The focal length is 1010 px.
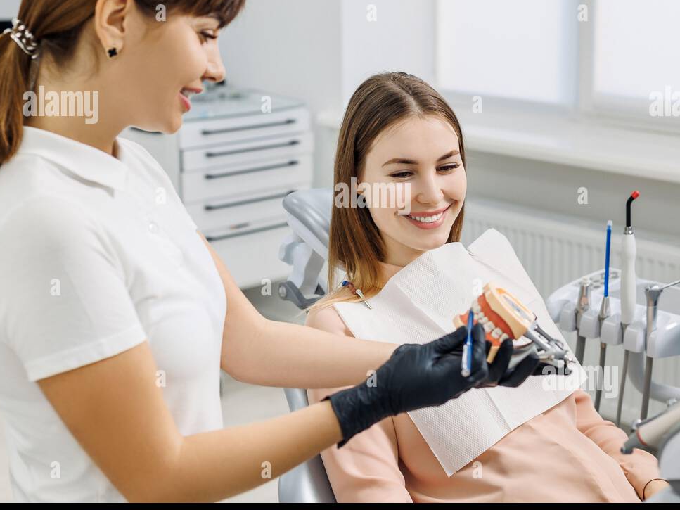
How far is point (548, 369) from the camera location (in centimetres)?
140

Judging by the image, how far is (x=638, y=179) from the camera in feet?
9.42

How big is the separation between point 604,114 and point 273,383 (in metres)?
2.10

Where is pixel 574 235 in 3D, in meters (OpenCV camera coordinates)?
(0.69, -0.06, 2.95)

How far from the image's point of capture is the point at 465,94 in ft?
11.8

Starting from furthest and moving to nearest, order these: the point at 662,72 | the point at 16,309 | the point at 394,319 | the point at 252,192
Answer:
the point at 252,192, the point at 662,72, the point at 394,319, the point at 16,309

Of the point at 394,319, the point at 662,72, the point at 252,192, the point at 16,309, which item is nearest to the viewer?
the point at 16,309

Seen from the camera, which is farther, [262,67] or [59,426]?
[262,67]

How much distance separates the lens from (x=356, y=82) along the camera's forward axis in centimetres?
356

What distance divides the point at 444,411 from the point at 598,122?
2.01 meters

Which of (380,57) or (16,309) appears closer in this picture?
(16,309)

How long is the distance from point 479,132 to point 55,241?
237 cm

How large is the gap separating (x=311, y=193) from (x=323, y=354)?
0.71m

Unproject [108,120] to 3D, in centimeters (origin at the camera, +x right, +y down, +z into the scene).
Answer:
(-26, -15, 112)

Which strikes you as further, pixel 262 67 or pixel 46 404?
pixel 262 67

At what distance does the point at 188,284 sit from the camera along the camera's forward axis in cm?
115

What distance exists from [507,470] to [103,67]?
31.1 inches

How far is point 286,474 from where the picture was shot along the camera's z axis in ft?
4.60

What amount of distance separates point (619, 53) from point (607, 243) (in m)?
1.57

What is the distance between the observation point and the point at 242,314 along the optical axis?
4.54 feet

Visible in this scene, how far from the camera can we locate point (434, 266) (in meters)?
1.60

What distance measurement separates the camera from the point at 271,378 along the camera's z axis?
1398 mm

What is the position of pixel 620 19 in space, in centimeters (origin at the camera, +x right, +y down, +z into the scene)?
(87, -73, 308)
